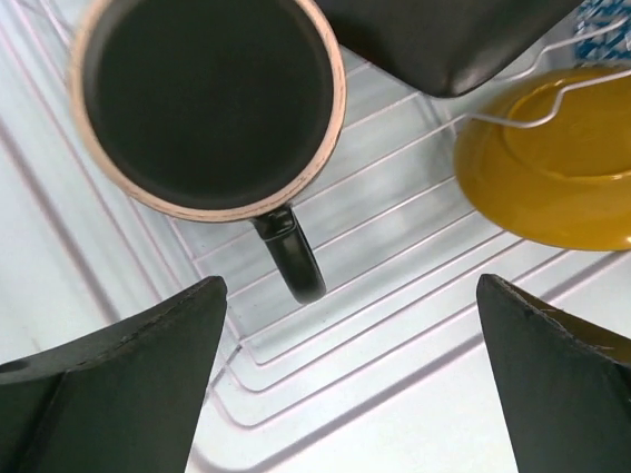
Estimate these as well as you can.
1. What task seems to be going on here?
The gripper seems to be picking dishes from a wire rack or placing them in it.
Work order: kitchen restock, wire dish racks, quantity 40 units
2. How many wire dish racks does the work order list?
40 units
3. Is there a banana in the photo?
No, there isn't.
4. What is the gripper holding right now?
Nothing; it's empty.
5. would 5 inches of forward travel leave the gripper short of the upright dark mug at column 207, row 85
no
